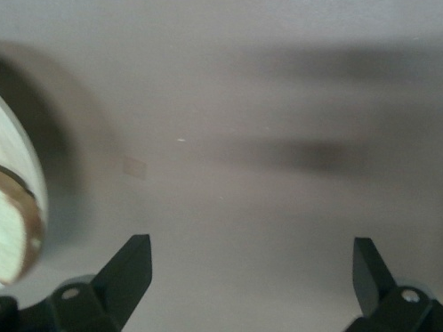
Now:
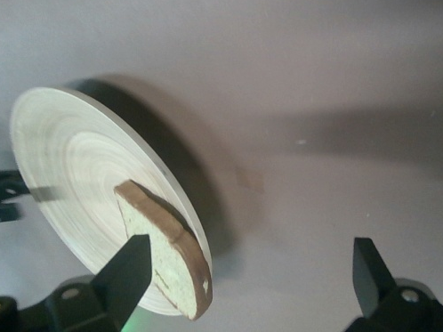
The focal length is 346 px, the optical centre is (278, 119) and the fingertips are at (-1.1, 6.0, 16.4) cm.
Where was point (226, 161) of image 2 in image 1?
[110, 146]
